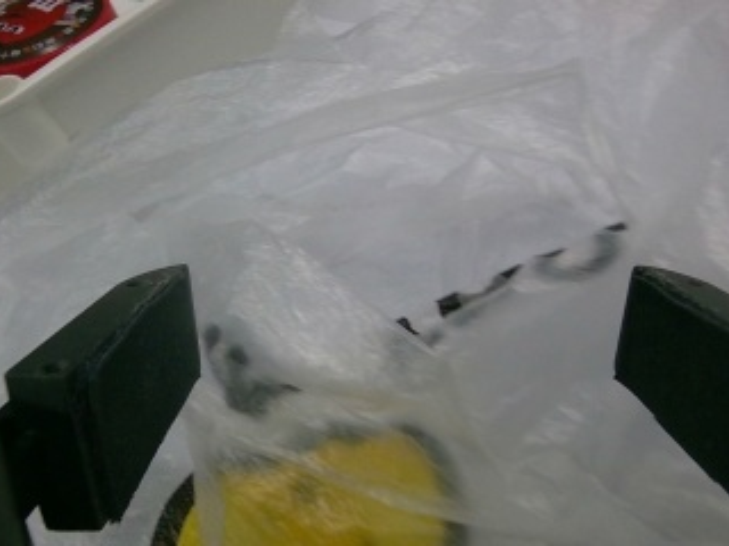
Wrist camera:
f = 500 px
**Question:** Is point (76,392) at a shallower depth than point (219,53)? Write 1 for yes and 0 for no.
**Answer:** 1

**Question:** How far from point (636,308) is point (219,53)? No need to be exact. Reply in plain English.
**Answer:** Taking depth into account, point (219,53) and point (636,308) are 21 centimetres apart.

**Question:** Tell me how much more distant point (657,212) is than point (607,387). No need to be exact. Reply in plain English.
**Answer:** How much farther point (657,212) is than point (607,387) from the camera: 4 centimetres.

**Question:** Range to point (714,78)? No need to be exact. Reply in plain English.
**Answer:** Measured from the camera, point (714,78) is 24 centimetres away.

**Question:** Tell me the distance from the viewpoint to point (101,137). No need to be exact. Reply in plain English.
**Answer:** The camera sees point (101,137) at a depth of 20 centimetres.

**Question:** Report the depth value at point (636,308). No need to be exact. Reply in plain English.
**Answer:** The distance from the camera to point (636,308) is 9 centimetres.

